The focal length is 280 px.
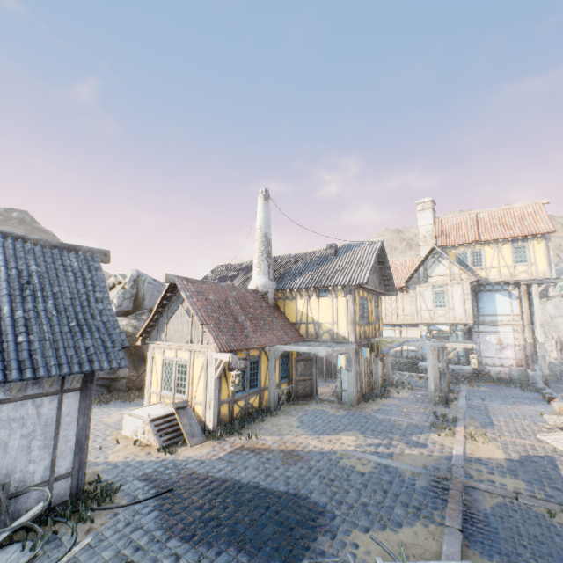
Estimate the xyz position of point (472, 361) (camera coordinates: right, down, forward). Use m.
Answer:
(9.29, 3.91, 13.67)

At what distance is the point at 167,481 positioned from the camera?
7.10 metres

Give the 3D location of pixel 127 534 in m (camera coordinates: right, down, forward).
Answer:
(-2.91, 4.79, 5.33)

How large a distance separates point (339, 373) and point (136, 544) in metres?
10.7

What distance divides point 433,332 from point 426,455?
1486 cm

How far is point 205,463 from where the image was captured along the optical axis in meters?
8.04

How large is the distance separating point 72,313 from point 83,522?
4253mm

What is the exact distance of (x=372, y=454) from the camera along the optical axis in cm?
864

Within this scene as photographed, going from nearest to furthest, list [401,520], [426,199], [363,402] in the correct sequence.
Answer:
[401,520], [363,402], [426,199]

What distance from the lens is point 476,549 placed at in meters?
5.07

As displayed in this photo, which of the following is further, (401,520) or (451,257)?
(451,257)

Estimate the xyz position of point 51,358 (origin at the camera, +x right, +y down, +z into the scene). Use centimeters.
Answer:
(-450, 151, 551)

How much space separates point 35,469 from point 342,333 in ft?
39.1

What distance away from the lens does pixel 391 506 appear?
20.4 ft

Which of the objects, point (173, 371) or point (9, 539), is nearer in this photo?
point (9, 539)

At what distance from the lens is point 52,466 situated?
19.5ft

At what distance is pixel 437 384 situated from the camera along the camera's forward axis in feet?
54.3

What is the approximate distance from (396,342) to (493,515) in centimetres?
976

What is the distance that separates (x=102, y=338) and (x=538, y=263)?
81.4 ft

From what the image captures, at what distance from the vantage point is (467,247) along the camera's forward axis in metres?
21.2

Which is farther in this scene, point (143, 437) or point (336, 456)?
point (143, 437)

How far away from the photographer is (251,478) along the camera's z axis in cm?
729

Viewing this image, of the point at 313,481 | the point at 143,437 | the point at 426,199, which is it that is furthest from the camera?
the point at 426,199
